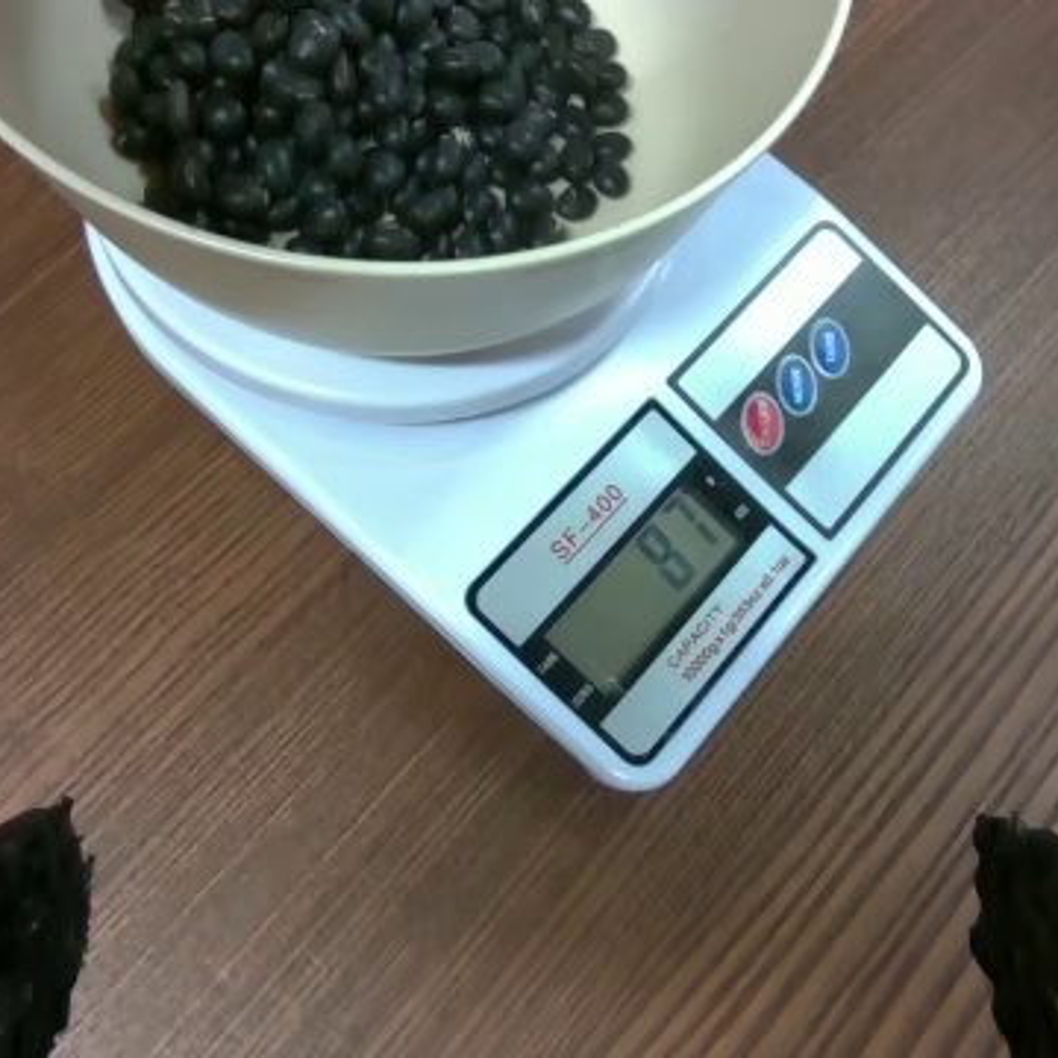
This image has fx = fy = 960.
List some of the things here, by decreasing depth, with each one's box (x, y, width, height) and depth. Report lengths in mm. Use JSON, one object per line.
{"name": "black bean", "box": [594, 132, 41, 33], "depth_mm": 224}
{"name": "white digital kitchen scale", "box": [91, 159, 891, 632], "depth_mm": 222}
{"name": "black bean", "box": [594, 159, 38, 41], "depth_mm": 220}
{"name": "black bean", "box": [555, 182, 45, 41], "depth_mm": 219}
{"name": "black bean", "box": [209, 29, 50, 56], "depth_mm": 202}
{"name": "black bean", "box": [361, 150, 48, 47], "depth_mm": 201}
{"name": "black bean", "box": [285, 9, 59, 64], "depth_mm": 200}
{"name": "black bean", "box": [326, 135, 41, 47], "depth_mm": 200}
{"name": "black bean", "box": [364, 223, 59, 39], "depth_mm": 199}
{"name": "black bean", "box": [291, 100, 44, 59], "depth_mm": 199}
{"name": "black bean", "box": [303, 200, 47, 44], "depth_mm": 198}
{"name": "black bean", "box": [256, 138, 44, 62], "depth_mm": 198}
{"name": "black bean", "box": [215, 173, 55, 47], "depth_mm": 196}

